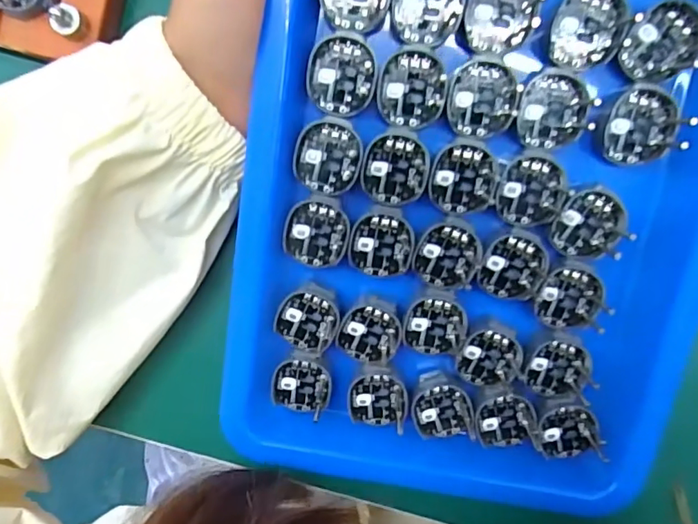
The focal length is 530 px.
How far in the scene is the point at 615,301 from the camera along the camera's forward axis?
22.4 centimetres

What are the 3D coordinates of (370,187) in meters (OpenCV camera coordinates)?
(0.008, -0.029, 0.208)

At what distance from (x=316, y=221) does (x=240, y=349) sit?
0.059 m

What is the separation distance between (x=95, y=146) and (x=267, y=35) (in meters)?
0.068

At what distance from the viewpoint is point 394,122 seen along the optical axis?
202 millimetres

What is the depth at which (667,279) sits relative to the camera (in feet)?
0.670

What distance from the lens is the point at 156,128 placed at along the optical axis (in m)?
0.183

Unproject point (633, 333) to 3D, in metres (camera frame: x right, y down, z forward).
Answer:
(0.115, 0.029, 0.215)

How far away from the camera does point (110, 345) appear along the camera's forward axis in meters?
0.219

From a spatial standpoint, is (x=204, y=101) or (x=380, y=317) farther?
(x=380, y=317)

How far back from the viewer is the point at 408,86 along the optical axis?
0.651 feet

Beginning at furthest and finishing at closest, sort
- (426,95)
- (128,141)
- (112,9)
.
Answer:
(112,9) → (426,95) → (128,141)

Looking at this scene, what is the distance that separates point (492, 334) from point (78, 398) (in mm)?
172

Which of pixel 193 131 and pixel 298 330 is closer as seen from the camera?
pixel 193 131

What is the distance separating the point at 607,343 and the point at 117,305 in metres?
0.202

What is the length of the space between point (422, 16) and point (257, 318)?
129mm

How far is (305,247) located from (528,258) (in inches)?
3.48

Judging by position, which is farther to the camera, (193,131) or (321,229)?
(321,229)

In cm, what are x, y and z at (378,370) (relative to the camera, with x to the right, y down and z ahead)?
(1.2, 4.6, 22.6)

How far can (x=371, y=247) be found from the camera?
21.3cm

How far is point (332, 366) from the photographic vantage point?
0.774 feet

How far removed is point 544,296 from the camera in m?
0.215

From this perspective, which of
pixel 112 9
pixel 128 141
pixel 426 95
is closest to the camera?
pixel 128 141
